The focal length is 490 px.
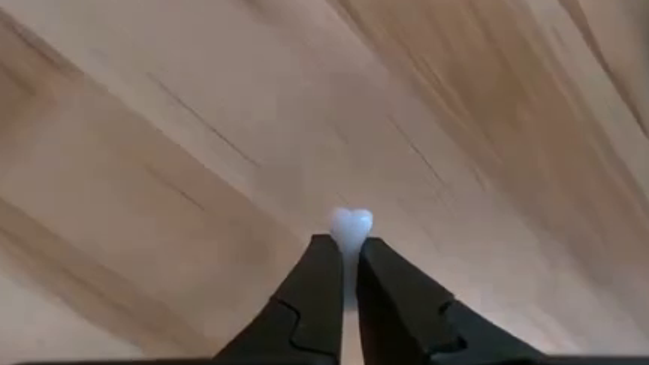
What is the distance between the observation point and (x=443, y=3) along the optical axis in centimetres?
11.5

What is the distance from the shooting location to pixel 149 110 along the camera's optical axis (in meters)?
0.10

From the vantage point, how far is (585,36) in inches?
5.15

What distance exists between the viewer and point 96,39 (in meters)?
0.09

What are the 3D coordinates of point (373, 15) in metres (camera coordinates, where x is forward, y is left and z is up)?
(0.110, -0.011, 0.038)

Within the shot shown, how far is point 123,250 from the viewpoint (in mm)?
107

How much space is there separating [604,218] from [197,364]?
0.15 m

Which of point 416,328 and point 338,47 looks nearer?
point 416,328

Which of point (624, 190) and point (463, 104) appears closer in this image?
point (463, 104)

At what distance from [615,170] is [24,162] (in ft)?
0.52

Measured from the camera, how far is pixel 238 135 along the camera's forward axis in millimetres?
108

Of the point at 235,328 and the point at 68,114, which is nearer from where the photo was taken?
the point at 68,114

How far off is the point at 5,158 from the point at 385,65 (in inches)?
3.28

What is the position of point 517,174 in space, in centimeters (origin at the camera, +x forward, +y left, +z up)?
(13.7, -5.4, 0.2)

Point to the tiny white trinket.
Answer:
[349, 221]

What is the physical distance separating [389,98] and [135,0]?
0.06 metres

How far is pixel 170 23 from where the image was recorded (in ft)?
0.32

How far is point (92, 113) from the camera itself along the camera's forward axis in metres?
0.10
